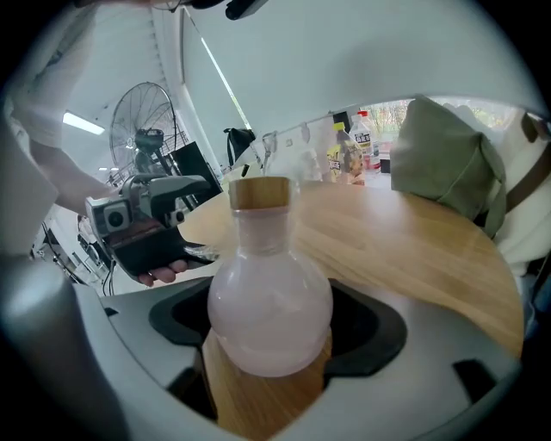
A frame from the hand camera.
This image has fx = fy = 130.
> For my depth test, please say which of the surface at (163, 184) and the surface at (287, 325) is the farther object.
the surface at (163, 184)
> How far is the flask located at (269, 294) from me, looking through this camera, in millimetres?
roughly 68 mm
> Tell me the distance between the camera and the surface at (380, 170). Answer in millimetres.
roughly 400 mm
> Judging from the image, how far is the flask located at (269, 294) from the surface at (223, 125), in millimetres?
roughly 1893 mm
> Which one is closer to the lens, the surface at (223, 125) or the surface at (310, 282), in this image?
the surface at (310, 282)
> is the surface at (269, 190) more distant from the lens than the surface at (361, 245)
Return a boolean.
false
